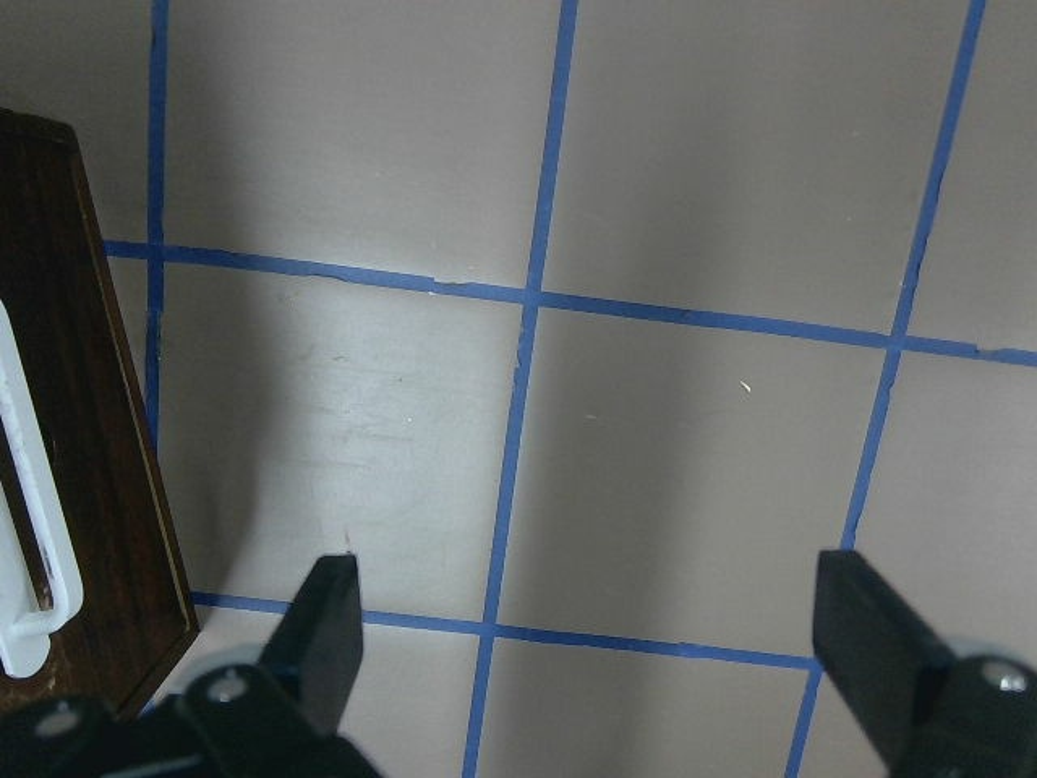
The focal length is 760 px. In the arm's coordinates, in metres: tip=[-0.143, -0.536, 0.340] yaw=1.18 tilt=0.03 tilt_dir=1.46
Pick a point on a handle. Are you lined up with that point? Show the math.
Handle: pixel (26, 624)
Where the gripper would land: (547, 343)
Gap right in the image: about -0.242 m
Gap up in the image: about -0.100 m
Image right, in the arm's axes = (cos(yaw), sin(yaw)) = (cos(1.18), sin(1.18)) = (0.381, 0.925)
Image up, in the arm's axes = (-sin(yaw), cos(yaw)) = (-0.925, 0.381)
Move = gap right * image right + gap up * image up = -0.242 * (0.381, 0.925) + (-0.100) * (-0.925, 0.381) = (0.000, -0.262) m
New position = tip + move = (-0.143, -0.536) + (0.000, -0.262) = (-0.143, -0.798) m
Distance to move = sqrt(0.000^2 + (-0.262)^2) = 0.262 m
Lined up (within 0.02 m)? 0.262 >= 0.02, so no
